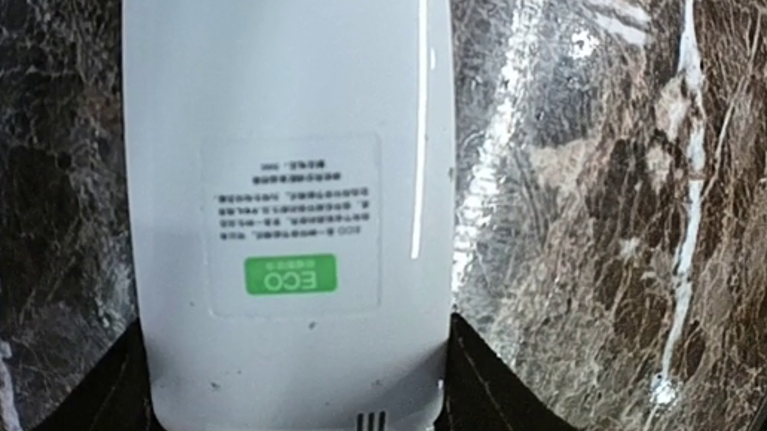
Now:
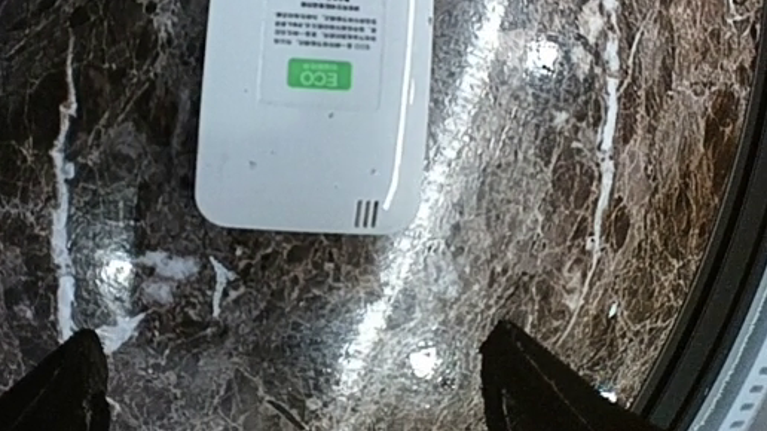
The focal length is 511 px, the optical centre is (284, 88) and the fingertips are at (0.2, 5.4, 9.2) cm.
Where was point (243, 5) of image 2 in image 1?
[169, 189]
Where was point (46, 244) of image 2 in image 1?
out of view
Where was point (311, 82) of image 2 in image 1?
[280, 286]
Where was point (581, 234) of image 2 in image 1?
[646, 373]
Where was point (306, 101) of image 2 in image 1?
[276, 311]
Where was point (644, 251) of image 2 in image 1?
[719, 371]
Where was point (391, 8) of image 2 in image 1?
[390, 166]
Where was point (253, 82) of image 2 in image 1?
[200, 292]
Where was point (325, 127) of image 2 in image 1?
[305, 339]
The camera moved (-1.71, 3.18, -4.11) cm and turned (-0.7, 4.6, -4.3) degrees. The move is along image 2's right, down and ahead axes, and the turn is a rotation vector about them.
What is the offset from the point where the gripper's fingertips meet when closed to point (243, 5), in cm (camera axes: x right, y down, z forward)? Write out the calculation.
Match in image 1: (169, 189)
Lens distortion: small
Without the rotation = (169, 189) rotated by (0.7, -4.6, 4.3) degrees = (118, 174)
Parallax in y = 174 - 5 = 169 px
Pixels from centre = 174 - 88 = 86 px
Depth = (focal length · move down - pixels from centre · move ahead) / parallax = (511 · 3.18 - 86 · (-4.11)) / 169 = (1624.98 - (-353.46)) / 169 = 1978.44 / 169 = 11.7 cm
Right of the camera = (x - centre x) · depth / focal length = (243 - 284) · 11.7 / 511 = -0.9 cm
Down from the camera = (y - centre y) · depth / focal length = (5 - 88) · 11.7 / 511 = -1.9 cm
From the fingertips = (right, down, depth) - fingertips = (-0.9, -1.9, 11.7) - (0.2, 5.4, 9.2) = (-1.1, -7.3, 2.5) cm
Is that point where the fingertips would close? no
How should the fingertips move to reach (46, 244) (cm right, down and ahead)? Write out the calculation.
Match in image 1: out of view, so can't triangulate
Depth ≈ 13.2 cm
Right of the camera ≈ -6.9 cm
Down from the camera ≈ 4.5 cm
From the fingertips = (right, down, depth) - fingertips = (-6.9, 4.5, 13.2) - (0.2, 5.4, 9.2) = (-7.1, -0.9, 4.0) cm
Is that point where the fingertips would close? no
